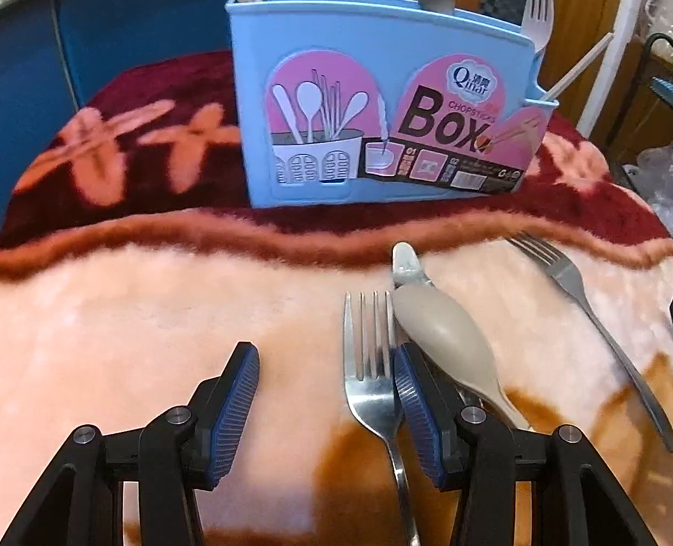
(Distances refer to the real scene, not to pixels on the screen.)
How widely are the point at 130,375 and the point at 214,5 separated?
88.3 cm

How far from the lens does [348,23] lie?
0.11 metres

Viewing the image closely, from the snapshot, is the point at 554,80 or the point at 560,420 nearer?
the point at 560,420

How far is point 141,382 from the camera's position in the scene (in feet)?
0.36

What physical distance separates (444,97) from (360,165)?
0.182ft

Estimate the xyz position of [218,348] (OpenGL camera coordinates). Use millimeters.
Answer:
(-46, -30, -123)

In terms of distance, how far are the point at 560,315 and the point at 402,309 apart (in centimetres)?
8.9

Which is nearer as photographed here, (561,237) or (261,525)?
(261,525)

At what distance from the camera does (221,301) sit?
0.14 meters

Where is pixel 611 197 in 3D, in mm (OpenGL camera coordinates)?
(239, 63, -214)

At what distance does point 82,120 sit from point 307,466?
353 mm

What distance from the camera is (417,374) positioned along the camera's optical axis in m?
0.10

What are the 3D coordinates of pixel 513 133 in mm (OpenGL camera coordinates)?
(104, 80, -164)

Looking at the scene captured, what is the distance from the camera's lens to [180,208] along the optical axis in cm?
17.8

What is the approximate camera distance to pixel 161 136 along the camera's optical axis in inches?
8.51

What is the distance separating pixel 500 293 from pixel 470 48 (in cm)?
11.6

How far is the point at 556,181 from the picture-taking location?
0.821ft

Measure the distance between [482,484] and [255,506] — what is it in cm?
7.6

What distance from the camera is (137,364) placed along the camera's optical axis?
0.11 m

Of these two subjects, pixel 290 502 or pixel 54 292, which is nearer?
pixel 290 502

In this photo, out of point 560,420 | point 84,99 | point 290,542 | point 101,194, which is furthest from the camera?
point 84,99

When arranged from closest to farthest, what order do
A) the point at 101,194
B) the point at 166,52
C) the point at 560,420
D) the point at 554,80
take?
the point at 560,420 < the point at 101,194 < the point at 166,52 < the point at 554,80

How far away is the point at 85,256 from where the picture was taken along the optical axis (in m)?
0.14
